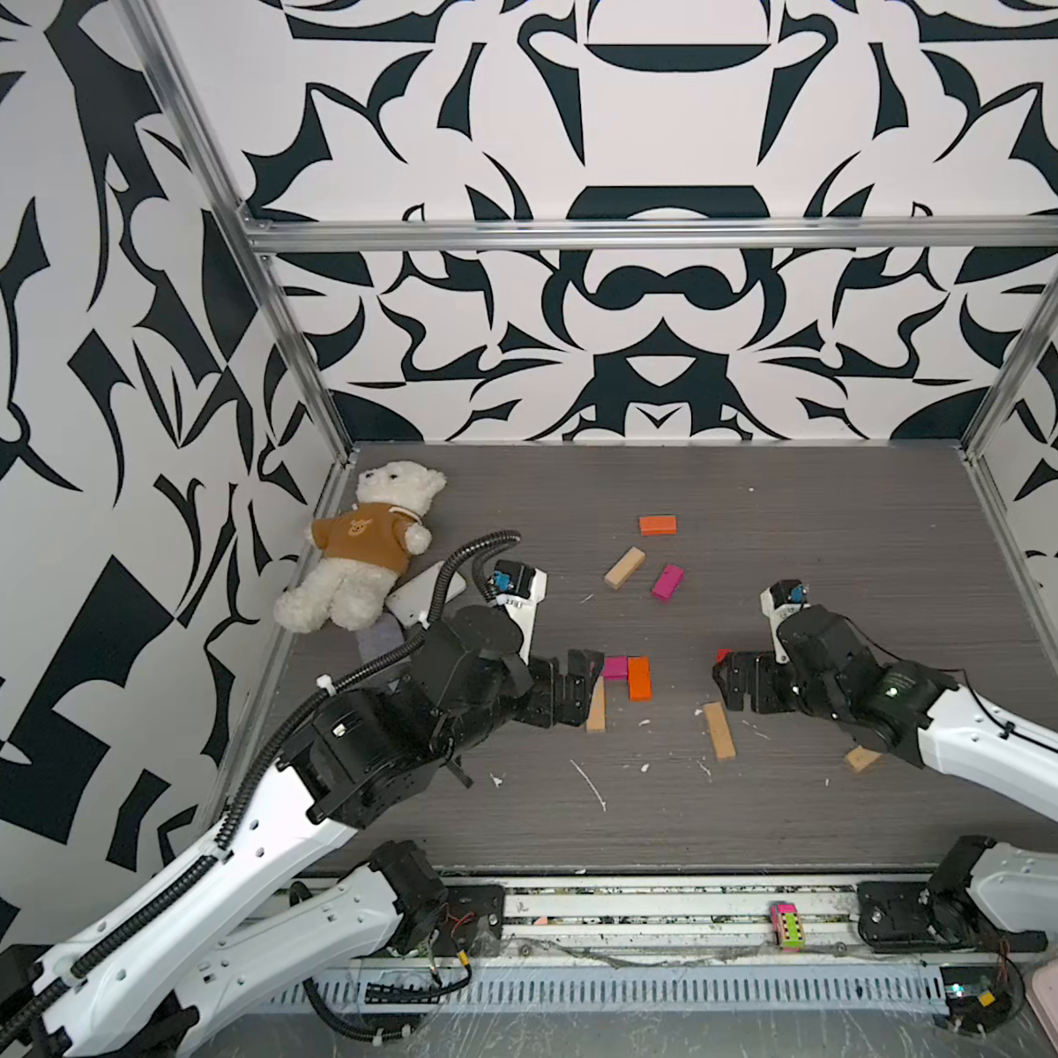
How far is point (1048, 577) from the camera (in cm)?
109.5
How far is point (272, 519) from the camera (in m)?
1.03
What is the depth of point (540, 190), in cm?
91.7
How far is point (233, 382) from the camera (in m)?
0.95
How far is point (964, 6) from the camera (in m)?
0.75
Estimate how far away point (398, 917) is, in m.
0.63
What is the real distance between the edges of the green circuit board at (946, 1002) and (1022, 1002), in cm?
7.7
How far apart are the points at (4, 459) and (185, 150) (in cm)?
47.3
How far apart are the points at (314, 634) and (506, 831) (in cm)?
38.8
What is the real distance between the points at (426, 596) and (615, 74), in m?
0.74
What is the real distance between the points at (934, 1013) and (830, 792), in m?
0.24
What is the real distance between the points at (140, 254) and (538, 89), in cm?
50.1
